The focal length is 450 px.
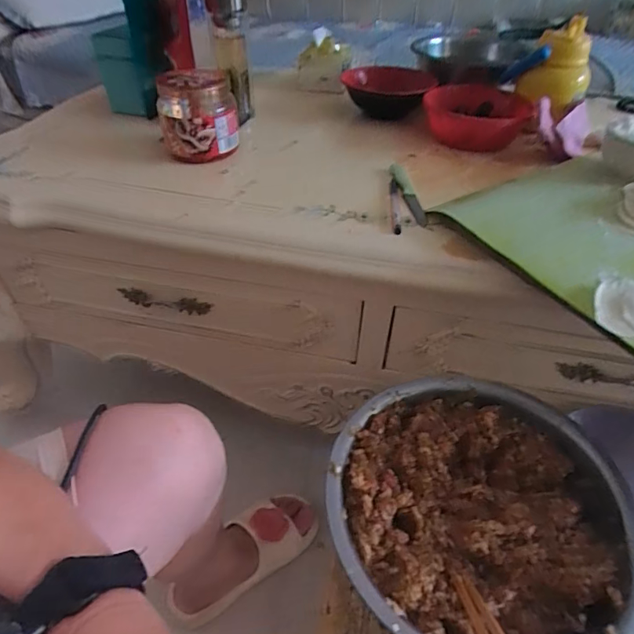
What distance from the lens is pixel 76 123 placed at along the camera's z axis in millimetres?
810

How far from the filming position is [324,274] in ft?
1.760

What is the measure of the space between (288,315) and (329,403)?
0.189 metres

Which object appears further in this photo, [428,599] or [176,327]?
[176,327]

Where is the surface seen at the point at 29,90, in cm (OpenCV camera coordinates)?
(-98.1, -77.2, 152.4)

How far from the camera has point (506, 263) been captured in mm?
481

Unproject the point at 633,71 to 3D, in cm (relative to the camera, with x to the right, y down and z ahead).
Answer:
(94.9, -73.5, 134.0)

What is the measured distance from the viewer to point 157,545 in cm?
33.7

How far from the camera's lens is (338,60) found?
35.44 inches

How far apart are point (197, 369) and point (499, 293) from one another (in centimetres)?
48.4

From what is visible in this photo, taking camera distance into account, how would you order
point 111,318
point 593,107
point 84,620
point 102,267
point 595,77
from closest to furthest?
point 84,620 < point 102,267 < point 111,318 < point 593,107 < point 595,77

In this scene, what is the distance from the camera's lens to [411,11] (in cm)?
197.3

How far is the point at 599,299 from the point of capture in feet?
1.306

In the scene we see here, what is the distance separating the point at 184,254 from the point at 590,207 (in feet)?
1.637

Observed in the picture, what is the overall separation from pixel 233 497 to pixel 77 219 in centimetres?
57.1

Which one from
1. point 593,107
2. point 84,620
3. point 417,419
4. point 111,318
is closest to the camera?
point 84,620

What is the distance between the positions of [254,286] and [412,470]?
30.7cm

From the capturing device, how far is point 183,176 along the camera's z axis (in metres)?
0.629

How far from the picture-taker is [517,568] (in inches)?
14.19

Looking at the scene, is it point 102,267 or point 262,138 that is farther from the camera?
point 262,138

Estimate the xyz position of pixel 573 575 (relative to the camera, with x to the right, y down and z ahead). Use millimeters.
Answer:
(199, 201, 347)

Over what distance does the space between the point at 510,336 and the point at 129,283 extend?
1.697 ft

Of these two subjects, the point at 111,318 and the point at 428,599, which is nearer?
the point at 428,599
